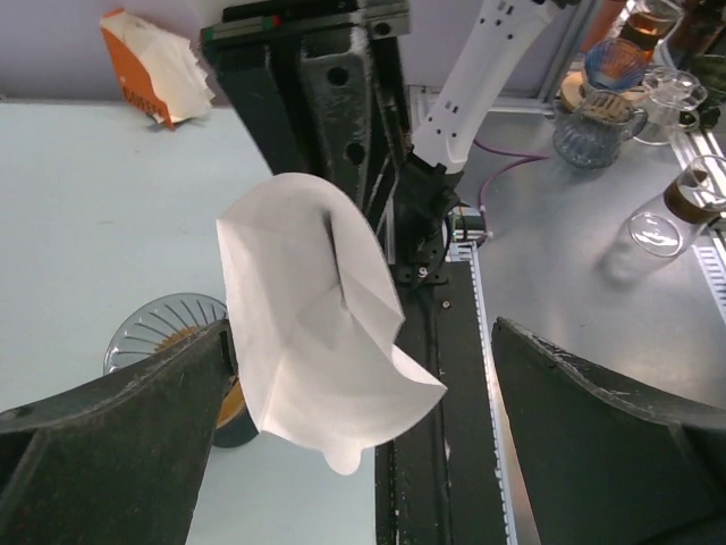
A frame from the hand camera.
How far are the gripper fingertips from the paper near (315, 317)? Answer in a sentence. The paper near (315, 317) is located 3.8 cm from the end effector's fingertips.
